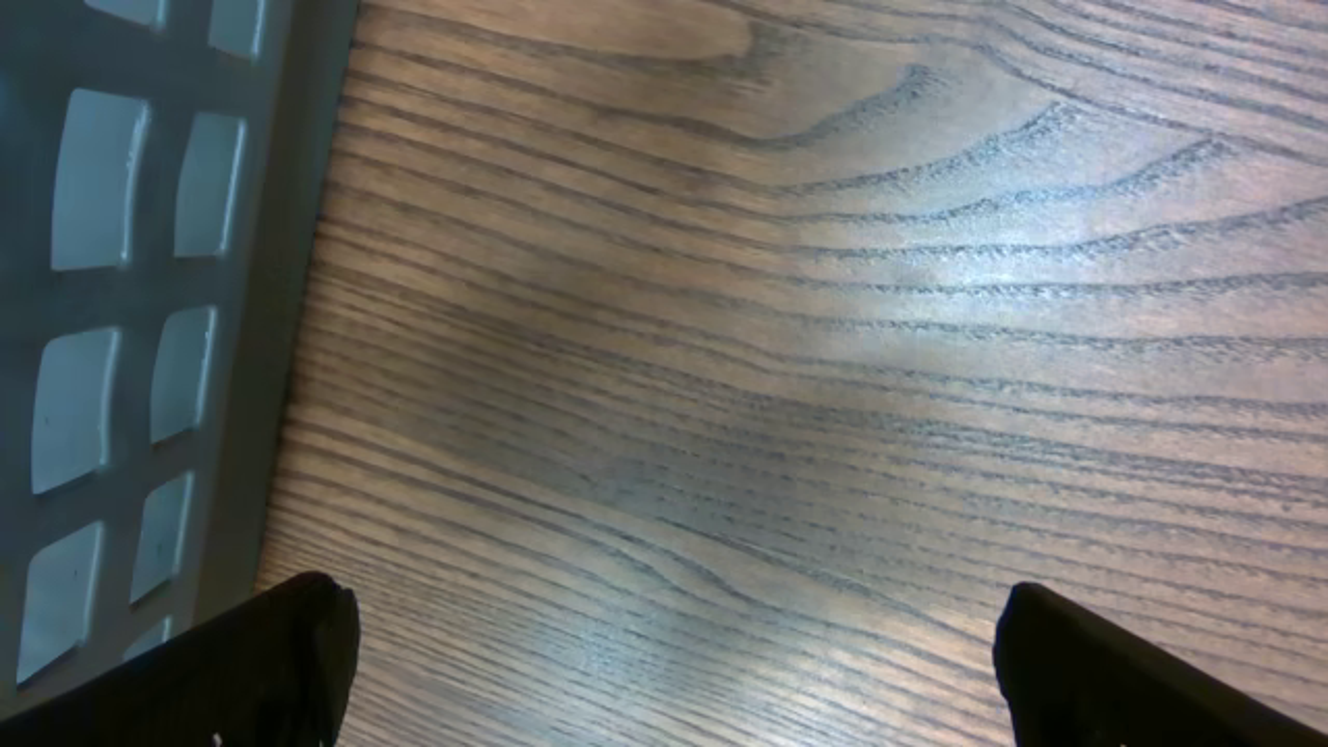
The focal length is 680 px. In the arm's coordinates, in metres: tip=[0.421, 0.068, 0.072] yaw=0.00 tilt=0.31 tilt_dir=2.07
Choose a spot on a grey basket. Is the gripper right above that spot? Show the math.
Grey basket: at (169, 94)
Spot straight below the gripper: (709, 455)
Error right in the picture ≈ -0.080 m
Error up in the picture ≈ 0.074 m
Picture right, in the arm's axes = (cos(yaw), sin(yaw)) = (cos(0.00), sin(0.00)) = (1.000, 0.000)
Picture up, in the arm's axes = (-sin(yaw), cos(yaw)) = (0.000, 1.000)
Move = error right × picture right + error up × picture up = -0.080 × (1.000, 0.000) + 0.074 × (0.000, 1.000) = (-0.080, 0.074) m
Target = tip + move = (0.421, 0.068) + (-0.080, 0.074) = (0.341, 0.142) m
Length of the move = √((-0.080)² + 0.074²) = 0.109 m
Lined up (within 0.02 m)? 0.109 ≥ 0.02, so no
